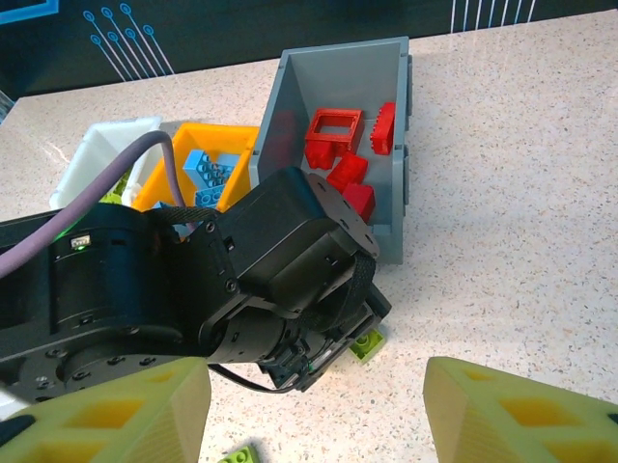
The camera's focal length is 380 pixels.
- i need the depth for the spot at pixel x=301, y=362
[millimeters] Roughly is fine.
- About 271 mm
- Need to know if the spot at pixel x=51, y=381 is further from the camera than the spot at pixel x=503, y=393.
- Yes
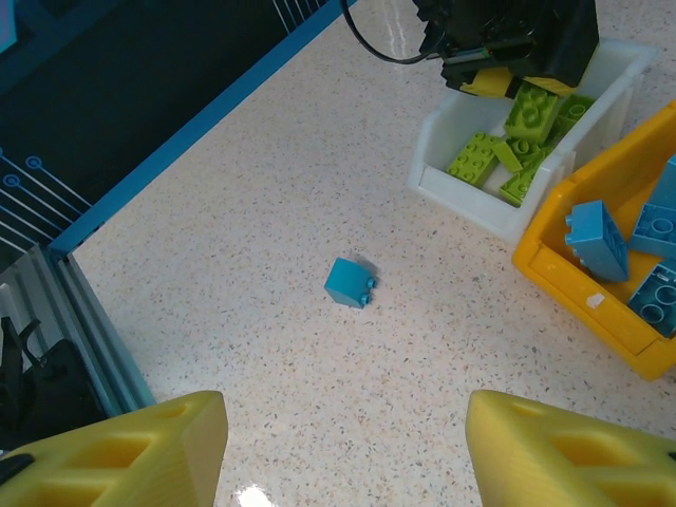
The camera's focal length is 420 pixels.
- i need the depth for the speckled table at x=243, y=169
[millimeters] Roughly is fine.
- About 535 mm
- Need to know if the spot at pixel x=465, y=124 is further from the camera than the spot at pixel x=581, y=336.
- Yes
